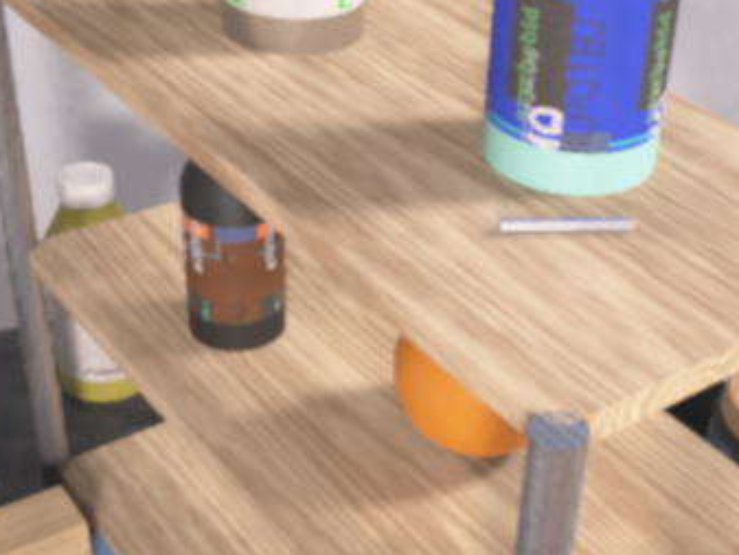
1. In this picture, how far from the camera is the bottle at <229, 266>? A rough figure will do. Spell it out.
Five hundred fifty-one millimetres.
2. How far do you reckon the bottle at <229, 266> is from the spot at pixel <174, 363>? A rough figure will do. Spell it out.
Fifty-two millimetres.
3. Which one is closer up, the spot at pixel <91, 14> or the spot at pixel <332, 233>?
The spot at pixel <332, 233>.
4. Going by depth from the camera, is the spot at pixel <244, 115> the nearer one relative to the spot at pixel <40, 207>? (Y/N)
Y.
5. How much distance separates the camera from the spot at pixel <69, 222>? A rough figure will do. Spell it out.
Seven hundred thirty-five millimetres.
6. What's the extra depth of the spot at pixel <174, 363> beyond the spot at pixel <588, 1>? A rough figure will do. Spell it out.
One hundred ninety-one millimetres.
